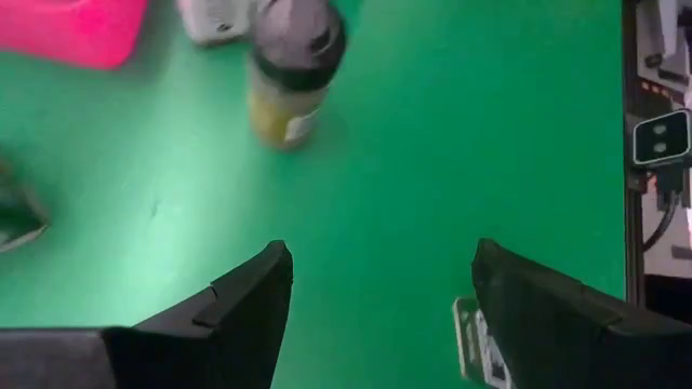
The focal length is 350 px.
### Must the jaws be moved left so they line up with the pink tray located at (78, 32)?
Yes.

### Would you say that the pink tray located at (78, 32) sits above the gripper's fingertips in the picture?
Yes.

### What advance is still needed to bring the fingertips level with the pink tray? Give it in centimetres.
The along-axis distance from the fingertips to the pink tray works out to 10.1 centimeters.

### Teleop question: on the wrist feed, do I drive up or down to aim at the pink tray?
To line up on the pink tray, the camera view shows the gripper should go up.

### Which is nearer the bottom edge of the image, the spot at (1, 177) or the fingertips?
The fingertips are closer to the bottom edge than the spot at (1, 177).

